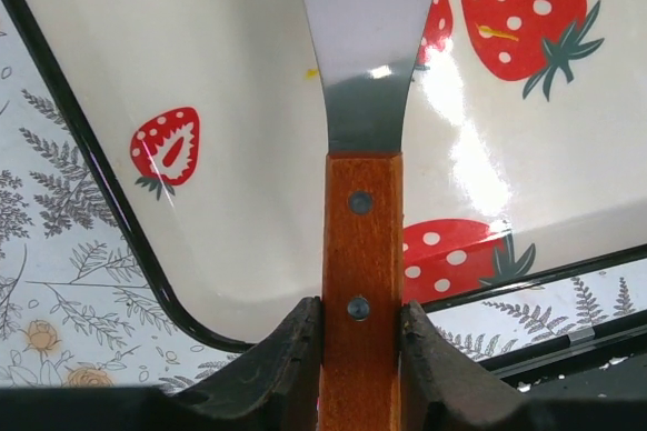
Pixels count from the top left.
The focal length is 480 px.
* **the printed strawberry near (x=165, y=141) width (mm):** 31
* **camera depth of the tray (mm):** 207
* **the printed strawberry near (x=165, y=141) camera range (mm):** 218
